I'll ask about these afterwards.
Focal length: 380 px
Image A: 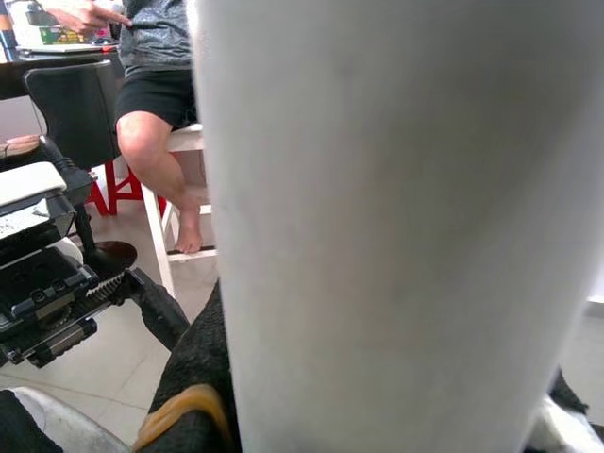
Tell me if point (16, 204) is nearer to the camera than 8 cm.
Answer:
nope
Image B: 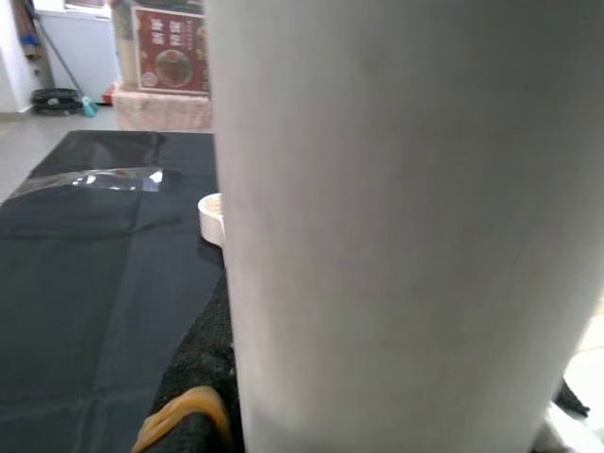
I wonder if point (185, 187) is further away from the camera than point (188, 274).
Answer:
yep
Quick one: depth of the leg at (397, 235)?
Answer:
4.6 cm
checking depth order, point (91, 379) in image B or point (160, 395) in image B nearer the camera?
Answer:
point (160, 395) in image B
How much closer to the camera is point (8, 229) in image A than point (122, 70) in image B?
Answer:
85.6 cm
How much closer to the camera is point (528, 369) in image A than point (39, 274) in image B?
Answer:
27.6 cm
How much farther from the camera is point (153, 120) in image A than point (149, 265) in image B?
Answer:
59.5 cm
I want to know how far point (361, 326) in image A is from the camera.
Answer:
5.1 cm
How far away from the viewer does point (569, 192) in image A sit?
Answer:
4.4 cm
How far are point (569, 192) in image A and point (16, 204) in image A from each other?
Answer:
18.2 cm
